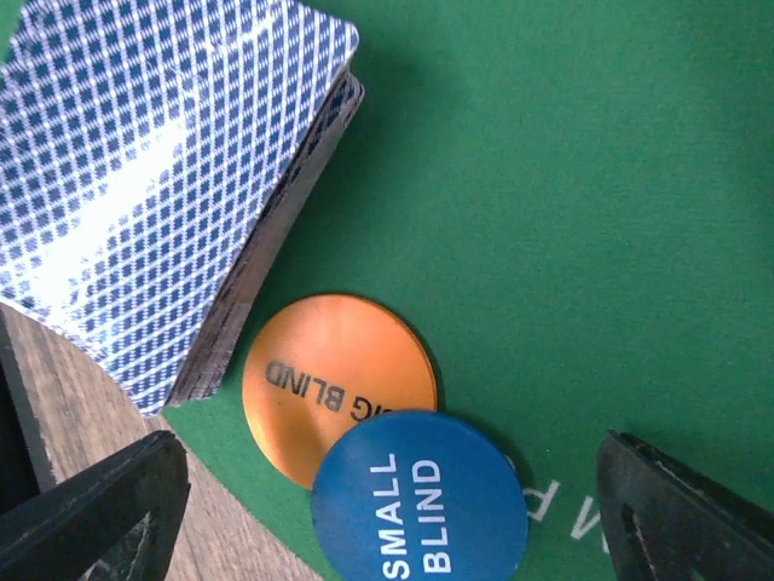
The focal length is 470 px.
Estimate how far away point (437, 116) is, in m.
0.107
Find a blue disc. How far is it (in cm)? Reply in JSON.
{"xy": [417, 499], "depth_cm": 10.5}
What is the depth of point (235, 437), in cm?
12.4
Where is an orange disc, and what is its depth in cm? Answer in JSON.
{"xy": [334, 362], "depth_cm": 11.2}
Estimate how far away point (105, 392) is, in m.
0.137
